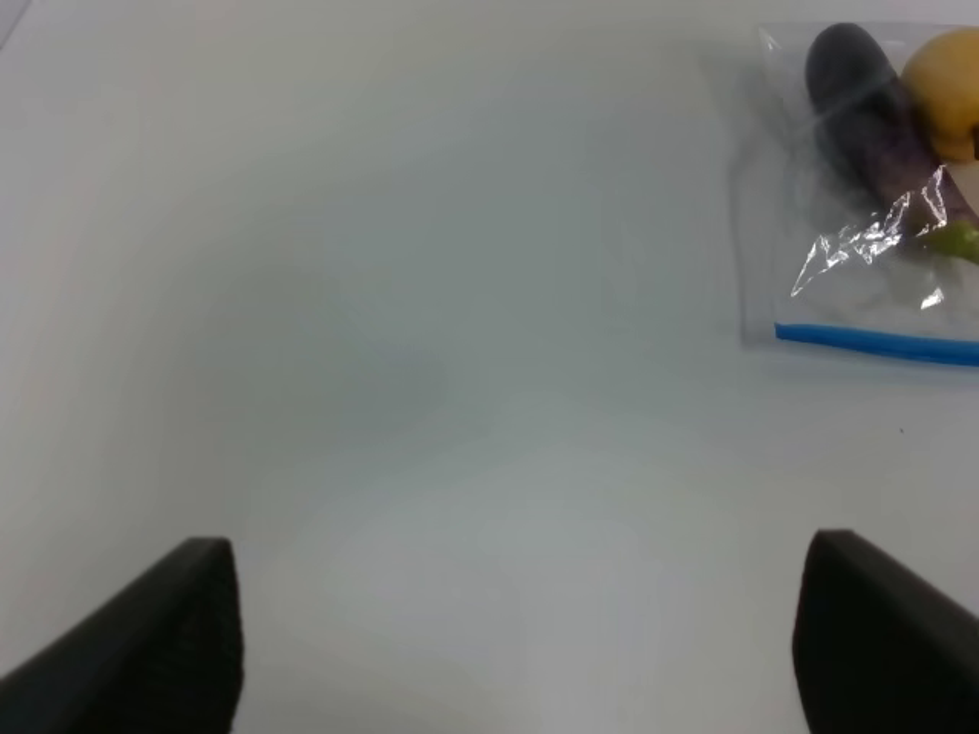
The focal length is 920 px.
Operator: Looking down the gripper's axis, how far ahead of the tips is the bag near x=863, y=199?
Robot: about 15.6 inches
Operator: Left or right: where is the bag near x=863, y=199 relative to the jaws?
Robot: right
